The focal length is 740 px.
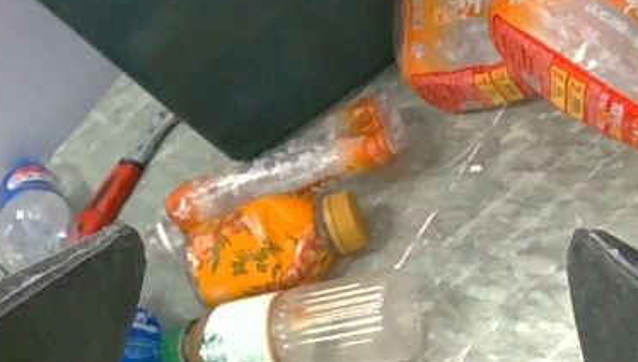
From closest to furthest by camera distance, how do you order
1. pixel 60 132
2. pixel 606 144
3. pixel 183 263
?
1. pixel 606 144
2. pixel 183 263
3. pixel 60 132

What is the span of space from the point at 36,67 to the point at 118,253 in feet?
2.452

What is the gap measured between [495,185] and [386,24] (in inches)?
6.60

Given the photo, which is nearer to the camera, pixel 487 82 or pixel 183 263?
pixel 487 82

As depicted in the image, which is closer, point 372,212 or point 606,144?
point 606,144

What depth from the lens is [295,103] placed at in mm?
597

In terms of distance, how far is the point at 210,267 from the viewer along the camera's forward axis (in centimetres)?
49.1

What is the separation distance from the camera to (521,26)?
39.9cm

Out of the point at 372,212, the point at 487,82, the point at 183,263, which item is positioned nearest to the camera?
the point at 487,82

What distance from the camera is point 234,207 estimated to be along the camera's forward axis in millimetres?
523

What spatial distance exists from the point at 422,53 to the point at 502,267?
0.508ft

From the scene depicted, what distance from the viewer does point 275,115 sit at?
1.962 ft

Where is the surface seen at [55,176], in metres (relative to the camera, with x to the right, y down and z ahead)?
(-0.254, -0.005, 0.742)

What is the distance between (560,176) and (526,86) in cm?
6.6

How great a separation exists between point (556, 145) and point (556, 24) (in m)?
0.103

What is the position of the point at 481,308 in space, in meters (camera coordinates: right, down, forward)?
(0.095, 0.074, 0.428)

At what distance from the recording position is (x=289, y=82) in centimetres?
58.0

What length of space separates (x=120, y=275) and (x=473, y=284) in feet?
1.073

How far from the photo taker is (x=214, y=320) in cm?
46.8

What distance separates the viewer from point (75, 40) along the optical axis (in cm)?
84.5

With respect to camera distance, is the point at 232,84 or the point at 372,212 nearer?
the point at 372,212

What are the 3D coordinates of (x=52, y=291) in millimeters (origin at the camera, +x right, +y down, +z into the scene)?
(-40, 16, 116)

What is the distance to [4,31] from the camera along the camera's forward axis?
0.798 metres
